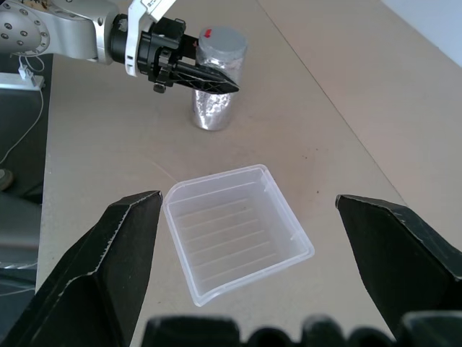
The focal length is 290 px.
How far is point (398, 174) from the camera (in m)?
0.39
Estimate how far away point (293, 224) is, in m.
0.29
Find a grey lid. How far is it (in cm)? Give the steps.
Position in the image: (224, 43)
Edge pixels: (199, 37), (245, 49)
Apparent size = √((245 - 199)² + (49 - 37)²) = 48 px
Physical size ≈ 4.8 cm
Depth = focal length × physical size / apparent size = 290 × 4.8 / 48 = 29.0 cm
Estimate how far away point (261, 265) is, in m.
0.27
